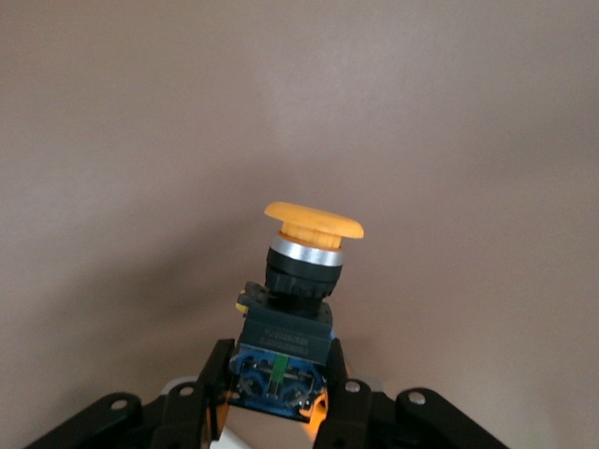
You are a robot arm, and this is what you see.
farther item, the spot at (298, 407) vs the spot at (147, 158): The spot at (147, 158)
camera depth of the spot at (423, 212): 43 cm
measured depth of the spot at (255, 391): 14 cm
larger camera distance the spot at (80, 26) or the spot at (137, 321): The spot at (137, 321)
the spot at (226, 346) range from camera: 15 cm
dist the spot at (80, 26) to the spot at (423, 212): 43 cm
